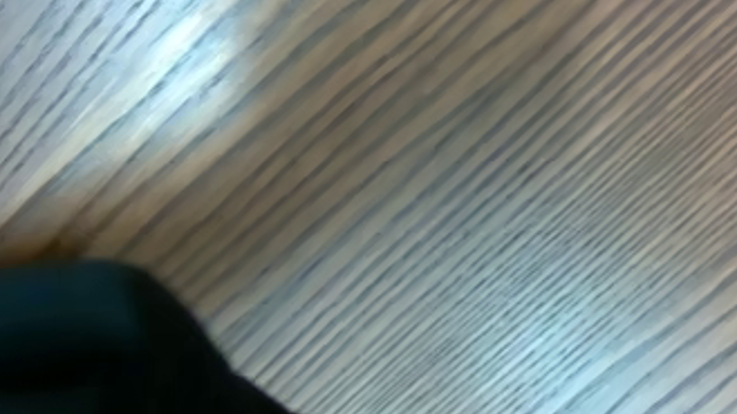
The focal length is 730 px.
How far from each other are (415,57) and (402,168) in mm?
31

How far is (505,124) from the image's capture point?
209 millimetres

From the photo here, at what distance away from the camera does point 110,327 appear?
21.0 cm

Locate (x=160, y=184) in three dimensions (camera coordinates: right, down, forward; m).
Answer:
(-0.059, -0.006, 0.206)

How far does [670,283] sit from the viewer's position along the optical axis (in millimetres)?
228

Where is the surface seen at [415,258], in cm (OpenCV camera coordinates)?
(1.4, 1.6, 21.8)

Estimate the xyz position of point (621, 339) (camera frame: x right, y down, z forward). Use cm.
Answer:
(8.1, 4.3, 23.2)

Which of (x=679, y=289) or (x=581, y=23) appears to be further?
(x=679, y=289)

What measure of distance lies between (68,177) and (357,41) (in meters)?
0.088

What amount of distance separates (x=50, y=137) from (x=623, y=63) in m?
0.160

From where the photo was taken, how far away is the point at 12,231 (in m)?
0.206

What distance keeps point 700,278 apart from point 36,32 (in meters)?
0.205

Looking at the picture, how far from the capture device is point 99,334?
210 mm

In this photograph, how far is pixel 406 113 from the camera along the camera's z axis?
8.10 inches

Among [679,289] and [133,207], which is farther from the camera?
[679,289]

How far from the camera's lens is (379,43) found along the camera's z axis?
0.657 ft

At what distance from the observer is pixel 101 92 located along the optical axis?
0.647ft

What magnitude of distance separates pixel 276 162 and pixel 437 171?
46mm

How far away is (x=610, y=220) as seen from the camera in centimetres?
22.0

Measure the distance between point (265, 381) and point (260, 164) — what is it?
0.070 m
